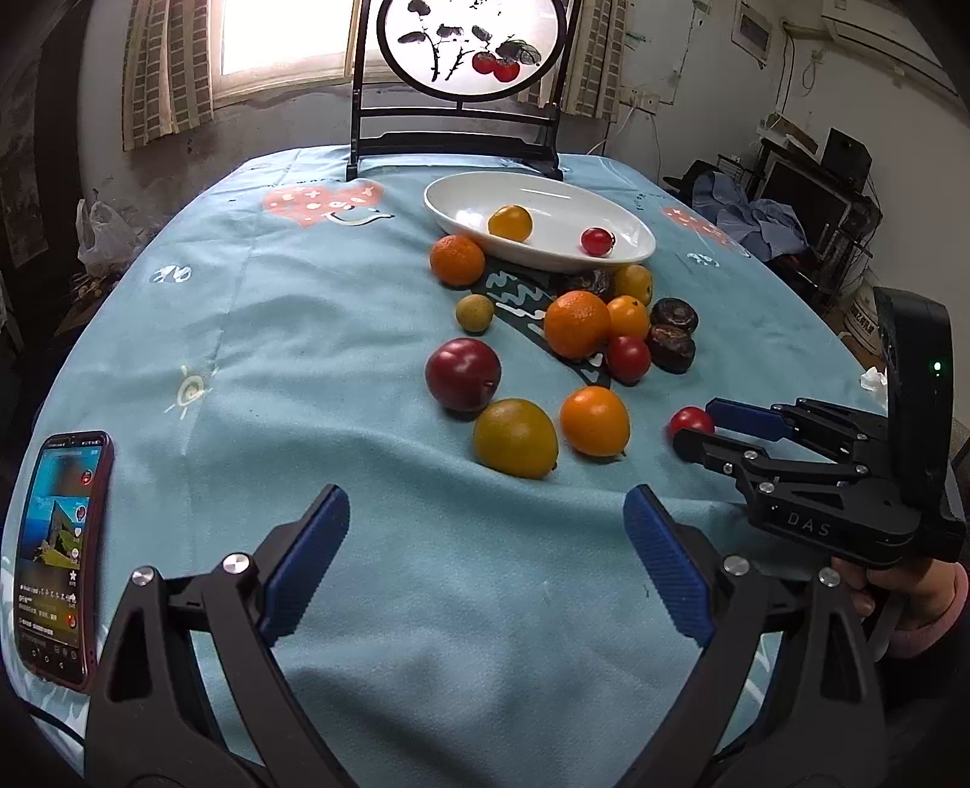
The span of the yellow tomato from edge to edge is 0.040 m.
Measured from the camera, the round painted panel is 0.474 m away.
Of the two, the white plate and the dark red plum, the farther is the white plate.
